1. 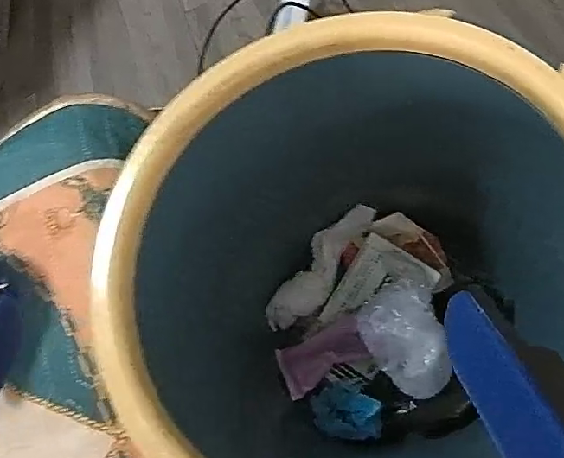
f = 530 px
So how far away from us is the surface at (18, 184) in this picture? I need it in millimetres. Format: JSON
{"value_mm": 307}
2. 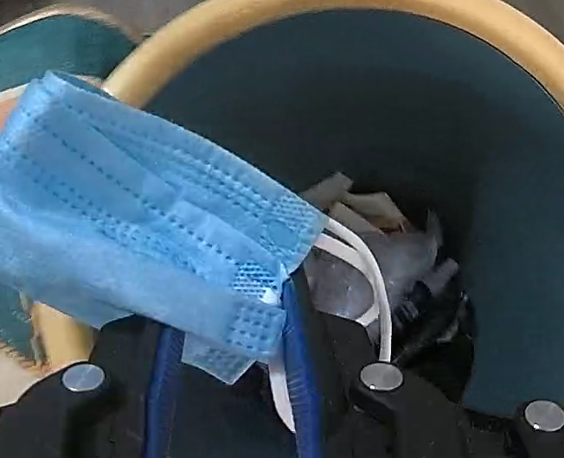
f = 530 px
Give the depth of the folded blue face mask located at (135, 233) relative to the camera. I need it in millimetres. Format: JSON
{"value_mm": 102}
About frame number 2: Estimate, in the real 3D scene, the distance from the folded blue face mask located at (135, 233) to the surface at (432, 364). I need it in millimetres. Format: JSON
{"value_mm": 287}
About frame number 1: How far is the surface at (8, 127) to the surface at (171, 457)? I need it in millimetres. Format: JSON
{"value_mm": 608}
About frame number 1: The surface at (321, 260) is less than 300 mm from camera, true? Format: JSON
{"value": false}
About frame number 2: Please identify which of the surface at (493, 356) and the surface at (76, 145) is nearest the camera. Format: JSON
{"value": "surface at (76, 145)"}
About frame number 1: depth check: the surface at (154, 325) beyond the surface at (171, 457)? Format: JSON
{"value": true}
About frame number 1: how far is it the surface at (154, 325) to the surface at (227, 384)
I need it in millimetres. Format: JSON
{"value_mm": 87}
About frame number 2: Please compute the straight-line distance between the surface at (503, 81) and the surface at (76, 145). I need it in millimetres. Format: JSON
{"value_mm": 207}
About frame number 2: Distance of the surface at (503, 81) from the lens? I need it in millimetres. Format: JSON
{"value_mm": 233}
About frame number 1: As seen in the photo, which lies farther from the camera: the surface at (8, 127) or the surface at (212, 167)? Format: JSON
{"value": "surface at (8, 127)"}
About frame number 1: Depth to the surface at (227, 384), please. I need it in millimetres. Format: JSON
{"value_mm": 326}
